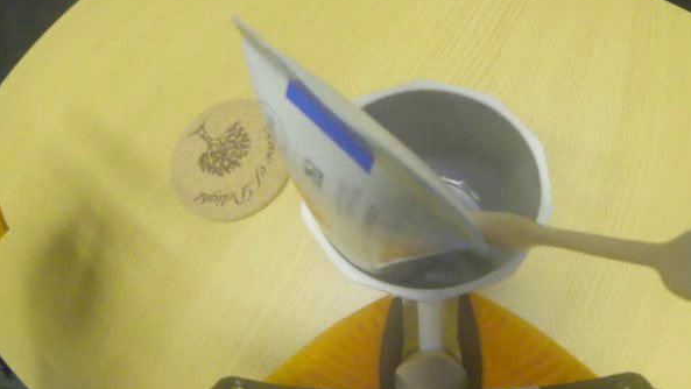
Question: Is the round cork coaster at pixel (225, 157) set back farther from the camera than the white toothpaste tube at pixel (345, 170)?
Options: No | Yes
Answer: Yes

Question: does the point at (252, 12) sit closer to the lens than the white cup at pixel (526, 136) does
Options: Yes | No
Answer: No

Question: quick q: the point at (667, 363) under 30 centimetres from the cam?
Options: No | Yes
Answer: Yes

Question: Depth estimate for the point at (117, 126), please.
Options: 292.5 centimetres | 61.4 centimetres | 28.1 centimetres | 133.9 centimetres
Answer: 28.1 centimetres

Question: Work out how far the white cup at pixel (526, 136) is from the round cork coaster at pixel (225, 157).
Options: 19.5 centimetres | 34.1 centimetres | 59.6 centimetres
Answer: 19.5 centimetres

